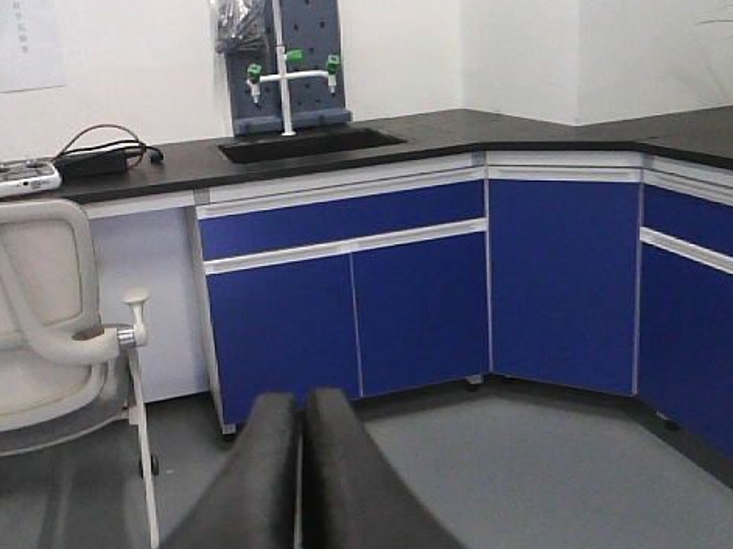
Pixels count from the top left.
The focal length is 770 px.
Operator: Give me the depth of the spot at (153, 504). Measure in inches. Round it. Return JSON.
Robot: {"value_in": 61}
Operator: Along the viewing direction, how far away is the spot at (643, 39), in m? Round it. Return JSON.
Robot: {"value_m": 2.14}
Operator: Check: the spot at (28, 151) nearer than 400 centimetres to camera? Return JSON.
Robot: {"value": true}
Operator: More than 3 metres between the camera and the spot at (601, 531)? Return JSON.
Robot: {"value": false}
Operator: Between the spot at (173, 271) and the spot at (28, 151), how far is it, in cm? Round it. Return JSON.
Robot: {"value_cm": 64}
